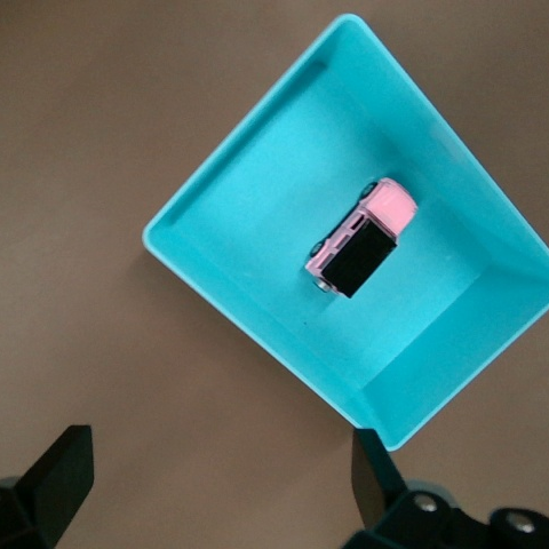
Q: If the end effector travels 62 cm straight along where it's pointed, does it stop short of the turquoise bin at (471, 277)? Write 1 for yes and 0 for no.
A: 0
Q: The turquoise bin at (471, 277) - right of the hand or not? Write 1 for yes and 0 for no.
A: 1
